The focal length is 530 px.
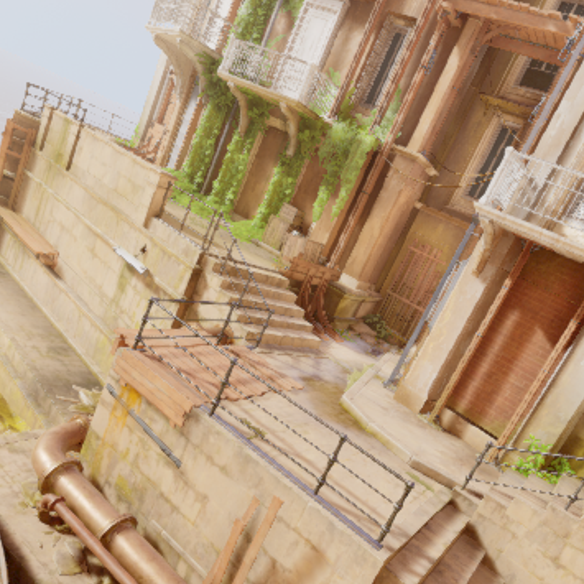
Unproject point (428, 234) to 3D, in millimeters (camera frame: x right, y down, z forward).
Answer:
(4568, -1805, 17616)

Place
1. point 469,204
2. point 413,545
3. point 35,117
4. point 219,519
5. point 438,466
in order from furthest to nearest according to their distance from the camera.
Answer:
point 35,117 → point 469,204 → point 438,466 → point 219,519 → point 413,545

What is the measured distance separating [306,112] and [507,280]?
9.39 metres

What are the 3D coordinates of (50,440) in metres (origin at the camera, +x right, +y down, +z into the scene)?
(-4.19, 2.62, 9.09)

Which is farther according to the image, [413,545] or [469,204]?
[469,204]

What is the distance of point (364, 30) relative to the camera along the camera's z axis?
17.6 metres

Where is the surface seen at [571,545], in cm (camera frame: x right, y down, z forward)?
(436, 394, 757)

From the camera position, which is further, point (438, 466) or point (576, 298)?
point (576, 298)

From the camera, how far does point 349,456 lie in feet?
27.7

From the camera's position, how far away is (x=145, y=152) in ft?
77.8

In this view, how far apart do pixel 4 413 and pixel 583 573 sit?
42.9 feet

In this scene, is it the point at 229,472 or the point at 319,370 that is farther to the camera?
the point at 319,370

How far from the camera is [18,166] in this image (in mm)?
19956

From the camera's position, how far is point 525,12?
14.4 meters

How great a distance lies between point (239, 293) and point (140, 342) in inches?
159

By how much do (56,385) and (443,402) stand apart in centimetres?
945

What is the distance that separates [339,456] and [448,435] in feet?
12.6

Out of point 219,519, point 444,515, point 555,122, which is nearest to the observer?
point 219,519

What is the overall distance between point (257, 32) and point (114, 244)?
10.0 meters

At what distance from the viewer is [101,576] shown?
809 cm

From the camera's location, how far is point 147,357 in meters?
8.76

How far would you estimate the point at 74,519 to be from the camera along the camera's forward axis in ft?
25.3

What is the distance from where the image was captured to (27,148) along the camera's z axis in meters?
19.9
